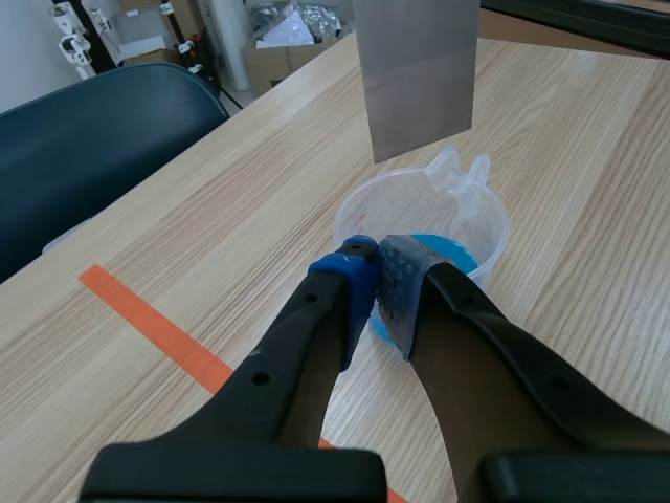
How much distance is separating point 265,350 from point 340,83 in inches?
20.42

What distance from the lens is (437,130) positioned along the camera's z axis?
6.59 inches

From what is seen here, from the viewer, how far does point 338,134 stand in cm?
44.9

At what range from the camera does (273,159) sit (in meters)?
0.437

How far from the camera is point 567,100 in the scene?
0.428 metres

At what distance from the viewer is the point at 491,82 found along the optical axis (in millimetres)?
474

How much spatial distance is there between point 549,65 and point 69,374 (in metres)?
0.573

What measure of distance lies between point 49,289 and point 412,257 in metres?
0.377

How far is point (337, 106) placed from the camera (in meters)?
0.490

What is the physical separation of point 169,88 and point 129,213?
182 mm

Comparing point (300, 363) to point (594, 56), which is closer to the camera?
point (300, 363)

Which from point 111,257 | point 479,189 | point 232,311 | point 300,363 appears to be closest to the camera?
point 300,363

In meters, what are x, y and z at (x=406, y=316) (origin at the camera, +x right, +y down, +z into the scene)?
(0.016, 0.014, 0.099)

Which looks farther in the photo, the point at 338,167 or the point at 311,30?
the point at 311,30

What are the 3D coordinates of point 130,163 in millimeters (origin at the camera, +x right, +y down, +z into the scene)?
(-256, -117, 503)

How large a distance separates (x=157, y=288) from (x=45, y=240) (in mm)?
249

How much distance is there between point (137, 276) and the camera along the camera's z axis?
1.154 ft

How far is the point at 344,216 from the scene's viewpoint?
24.3 centimetres

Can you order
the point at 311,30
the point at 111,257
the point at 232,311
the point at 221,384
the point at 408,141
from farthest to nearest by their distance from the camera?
the point at 311,30
the point at 111,257
the point at 232,311
the point at 221,384
the point at 408,141

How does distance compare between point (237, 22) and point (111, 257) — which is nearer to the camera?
point (111, 257)

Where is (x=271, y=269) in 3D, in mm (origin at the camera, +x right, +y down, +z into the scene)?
(-54, 9, 334)

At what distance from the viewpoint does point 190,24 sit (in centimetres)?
191.8

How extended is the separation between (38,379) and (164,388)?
0.339 feet
